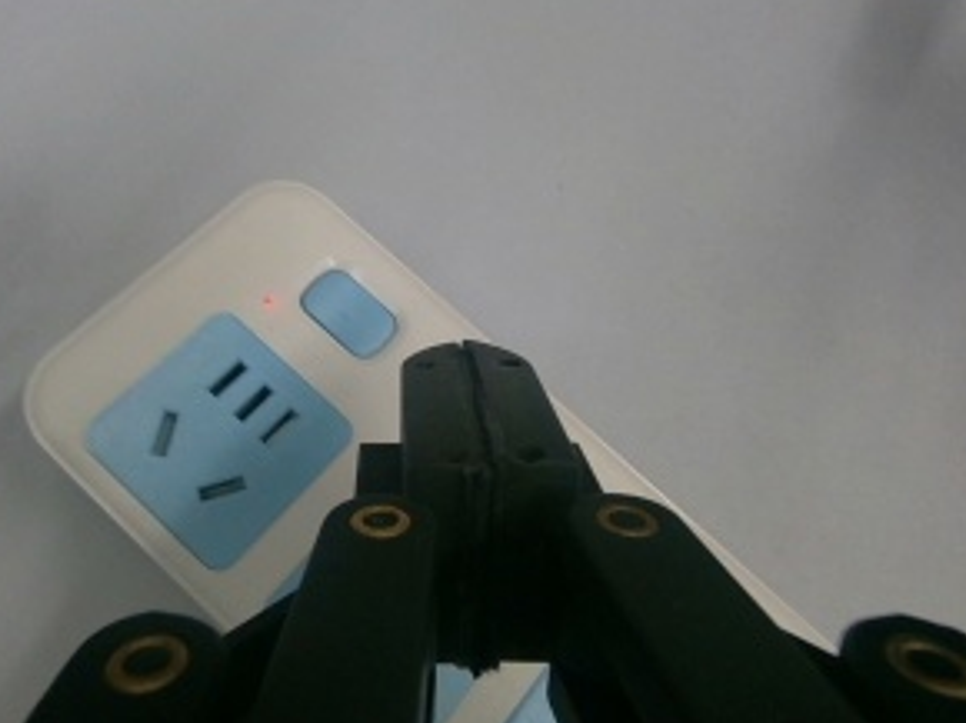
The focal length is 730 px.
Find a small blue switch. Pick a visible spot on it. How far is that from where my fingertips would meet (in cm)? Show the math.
Where the fingertips would meet: pixel (454, 404), depth: about 11.4 cm
Small blue switch: pixel (341, 304), depth: about 14.0 cm
Forward = object depth - fingertip depth = 14.0 - 11.4 = 2.6 cm
Right of the fingertips: about -2.0 cm
Down from the fingertips: about -1.8 cm
Total distance = sqrt(forward^2 + right^2 + down^2) = sqrt(2.6^2 + (-2.0)^2 + (-1.8)^2) = 3.7 cm
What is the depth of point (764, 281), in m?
0.19
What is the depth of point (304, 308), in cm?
13.9
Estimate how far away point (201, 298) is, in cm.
13.6
